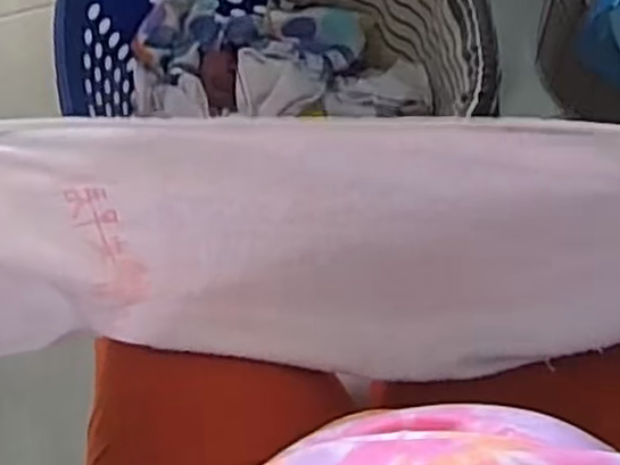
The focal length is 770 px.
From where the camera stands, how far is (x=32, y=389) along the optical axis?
1.106 meters

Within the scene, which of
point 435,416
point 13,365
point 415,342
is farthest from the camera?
point 13,365

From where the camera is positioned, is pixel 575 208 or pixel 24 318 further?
pixel 24 318

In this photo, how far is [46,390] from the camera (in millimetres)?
1110

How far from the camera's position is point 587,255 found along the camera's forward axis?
20.88 inches

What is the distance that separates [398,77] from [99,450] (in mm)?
611

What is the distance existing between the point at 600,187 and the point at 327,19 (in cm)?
56.0

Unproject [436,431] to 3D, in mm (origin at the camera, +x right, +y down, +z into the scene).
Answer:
(68, 108, 409)

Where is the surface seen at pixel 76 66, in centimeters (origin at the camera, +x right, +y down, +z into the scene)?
(-24.7, -17.6, 85.4)

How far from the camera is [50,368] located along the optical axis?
43.98 inches

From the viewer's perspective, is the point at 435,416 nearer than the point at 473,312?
Yes

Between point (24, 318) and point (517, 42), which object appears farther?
point (517, 42)

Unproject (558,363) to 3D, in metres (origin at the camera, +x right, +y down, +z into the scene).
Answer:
(0.186, 0.098, 0.564)

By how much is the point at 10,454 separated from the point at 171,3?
637 millimetres

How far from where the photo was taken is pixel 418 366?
1.926ft

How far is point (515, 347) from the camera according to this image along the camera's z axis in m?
0.564

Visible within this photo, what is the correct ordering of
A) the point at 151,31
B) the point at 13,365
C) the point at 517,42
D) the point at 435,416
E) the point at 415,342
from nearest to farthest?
the point at 435,416
the point at 415,342
the point at 151,31
the point at 13,365
the point at 517,42

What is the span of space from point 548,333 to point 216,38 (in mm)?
625

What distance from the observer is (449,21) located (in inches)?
35.20

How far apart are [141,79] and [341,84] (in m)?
0.257

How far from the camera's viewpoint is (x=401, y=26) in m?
1.004

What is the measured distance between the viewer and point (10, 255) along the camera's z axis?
17.53 inches

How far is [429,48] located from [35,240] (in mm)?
652
